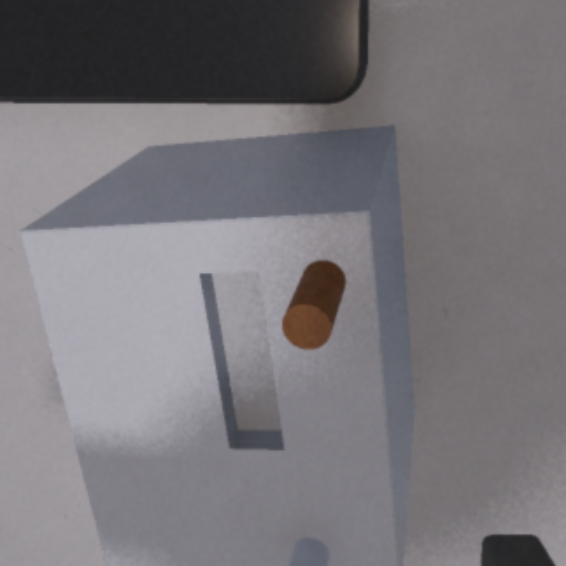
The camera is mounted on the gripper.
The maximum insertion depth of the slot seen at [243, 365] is 0.8 cm.
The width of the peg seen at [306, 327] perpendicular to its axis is 0.9 cm.
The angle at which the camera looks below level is 64 deg.
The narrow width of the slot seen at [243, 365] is 1.3 cm.
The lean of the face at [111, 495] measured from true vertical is 90 deg.
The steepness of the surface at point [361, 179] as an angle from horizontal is 90 deg.
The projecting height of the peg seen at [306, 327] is 2.1 cm.
